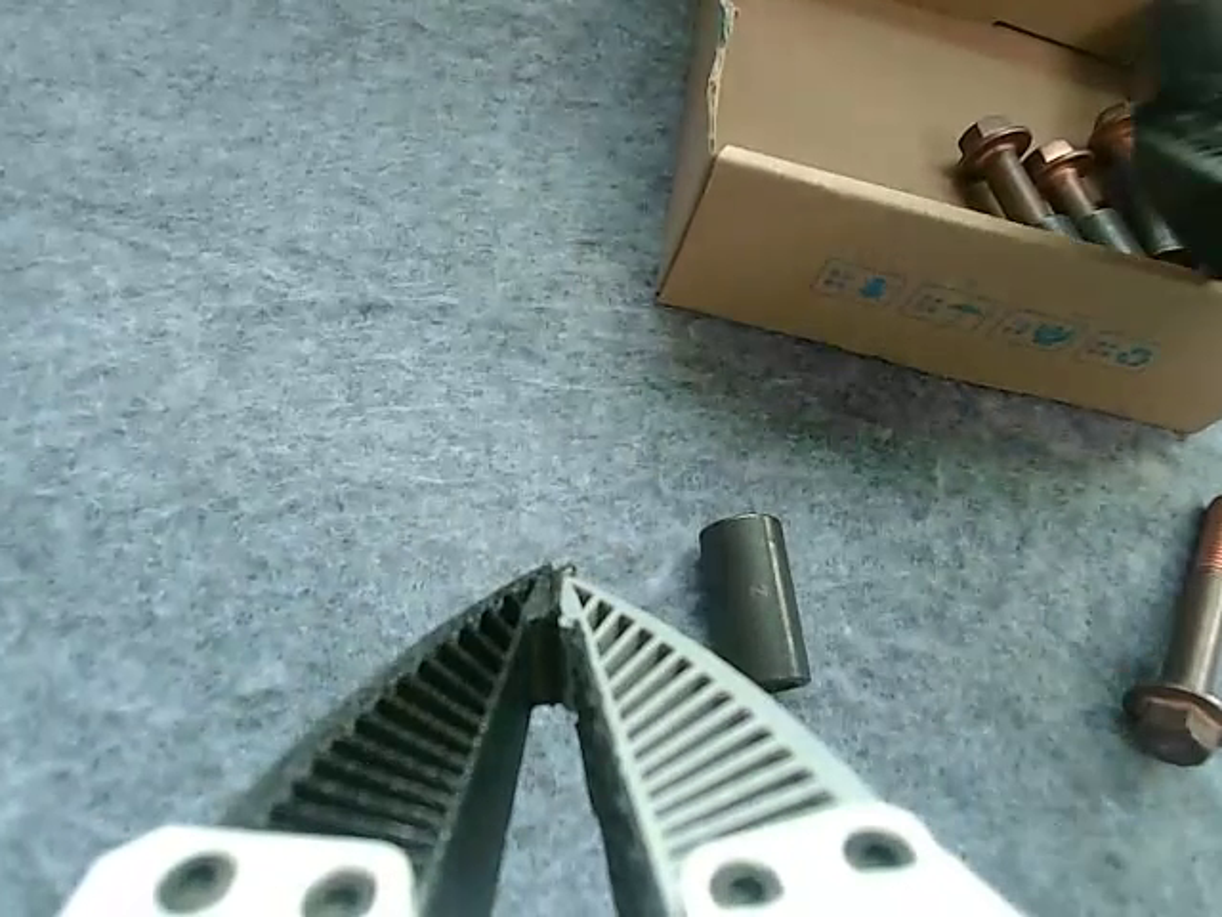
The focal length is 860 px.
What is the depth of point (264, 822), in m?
0.08
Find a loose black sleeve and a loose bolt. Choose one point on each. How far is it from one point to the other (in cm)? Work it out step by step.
Loose black sleeve: pixel (755, 602), depth ≈ 17.3 cm
Loose bolt: pixel (1188, 660), depth ≈ 18.9 cm
Offset across the image ≈ 9.8 cm
Depth offset = 18.9 − 17.3 = 1.6 cm
Total distance = √(offset across the image² + depth offset²) = √(9.8² + 1.6²) = 9.9 cm
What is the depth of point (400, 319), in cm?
20.4
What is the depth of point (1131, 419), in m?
0.23
